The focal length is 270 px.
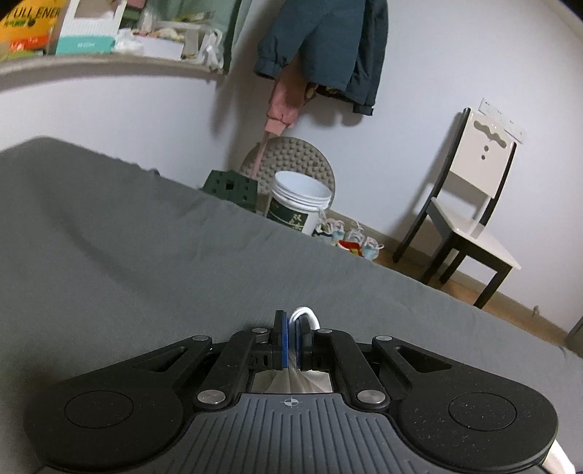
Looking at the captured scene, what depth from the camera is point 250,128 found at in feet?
4.077

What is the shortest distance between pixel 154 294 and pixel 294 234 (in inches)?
6.44

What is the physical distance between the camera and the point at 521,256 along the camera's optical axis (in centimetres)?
122.4

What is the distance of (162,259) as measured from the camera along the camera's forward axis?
20.5 centimetres

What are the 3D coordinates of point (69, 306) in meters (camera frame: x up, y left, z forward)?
(-0.035, 0.149, 0.138)

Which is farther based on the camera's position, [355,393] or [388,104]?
[388,104]

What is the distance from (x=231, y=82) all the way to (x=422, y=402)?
121.0cm

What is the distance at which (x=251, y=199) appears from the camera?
95.6 cm

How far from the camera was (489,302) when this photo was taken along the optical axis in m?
1.378

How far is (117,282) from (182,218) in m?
0.103

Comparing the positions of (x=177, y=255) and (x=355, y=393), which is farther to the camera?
(x=177, y=255)

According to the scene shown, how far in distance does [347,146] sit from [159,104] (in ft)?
2.970

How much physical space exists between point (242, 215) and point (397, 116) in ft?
3.864

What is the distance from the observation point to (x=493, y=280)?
945 millimetres

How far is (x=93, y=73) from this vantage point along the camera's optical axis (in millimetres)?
375

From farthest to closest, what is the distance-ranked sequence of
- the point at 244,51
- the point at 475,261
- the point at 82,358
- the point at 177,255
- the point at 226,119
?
the point at 475,261 → the point at 226,119 → the point at 244,51 → the point at 177,255 → the point at 82,358

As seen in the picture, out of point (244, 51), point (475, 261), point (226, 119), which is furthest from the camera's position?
point (475, 261)

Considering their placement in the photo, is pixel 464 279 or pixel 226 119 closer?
pixel 226 119

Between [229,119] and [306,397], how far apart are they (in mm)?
1280

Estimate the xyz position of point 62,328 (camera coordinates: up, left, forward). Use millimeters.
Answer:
(-47, 145, 124)

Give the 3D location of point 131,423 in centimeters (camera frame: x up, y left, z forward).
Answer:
(-3.8, 3.7, 4.6)

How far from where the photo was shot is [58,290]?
142 mm

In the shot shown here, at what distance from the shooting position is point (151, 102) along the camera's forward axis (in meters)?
0.618
